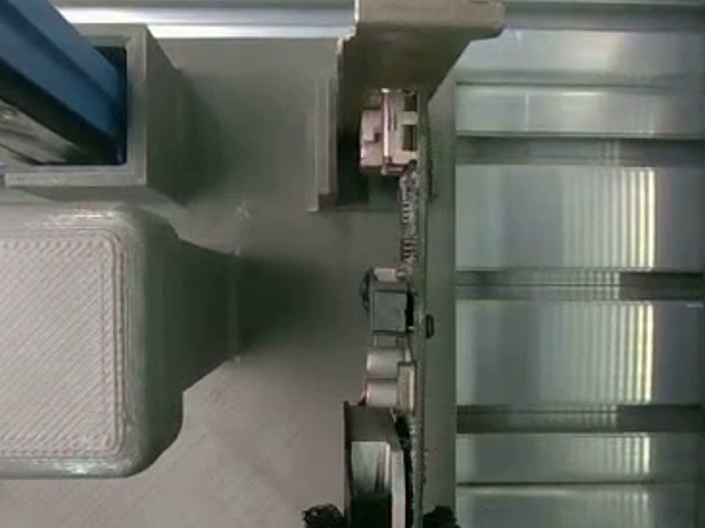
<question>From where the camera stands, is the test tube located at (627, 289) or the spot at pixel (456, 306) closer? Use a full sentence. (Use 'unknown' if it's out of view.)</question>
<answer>unknown</answer>
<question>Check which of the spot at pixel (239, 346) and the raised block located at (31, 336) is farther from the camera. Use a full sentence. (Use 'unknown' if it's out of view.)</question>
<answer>From the camera's viewpoint, the farther of the spot at pixel (239, 346) and the raised block located at (31, 336) is the spot at pixel (239, 346).</answer>
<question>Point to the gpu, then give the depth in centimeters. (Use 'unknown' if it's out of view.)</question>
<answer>(396, 333), 14.8 cm</answer>
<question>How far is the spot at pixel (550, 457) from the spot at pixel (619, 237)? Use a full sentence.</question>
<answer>The estimated distance from the spot at pixel (619, 237) to the spot at pixel (550, 457) is 6.9 cm.</answer>
